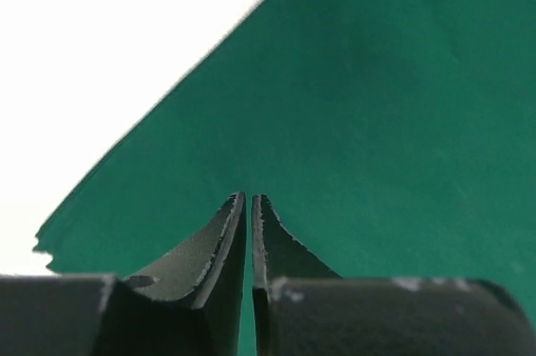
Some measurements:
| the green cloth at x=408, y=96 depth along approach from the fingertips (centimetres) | 5.9 |
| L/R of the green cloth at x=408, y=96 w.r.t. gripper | right |
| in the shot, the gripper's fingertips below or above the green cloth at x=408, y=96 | below |
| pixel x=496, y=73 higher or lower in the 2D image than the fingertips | higher |
